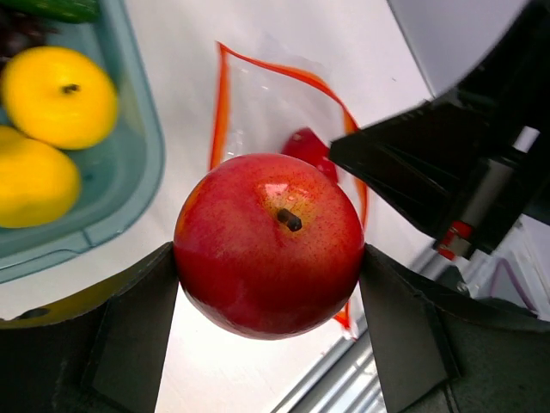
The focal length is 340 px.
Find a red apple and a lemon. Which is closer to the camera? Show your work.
Red apple: at (270, 243), depth ≈ 11.3 cm
Lemon: at (40, 184), depth ≈ 24.8 cm
Depths: 11.3 < 24.8
Closer to the camera: red apple
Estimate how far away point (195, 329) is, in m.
0.350
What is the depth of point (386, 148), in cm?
17.5
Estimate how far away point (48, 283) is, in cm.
29.6
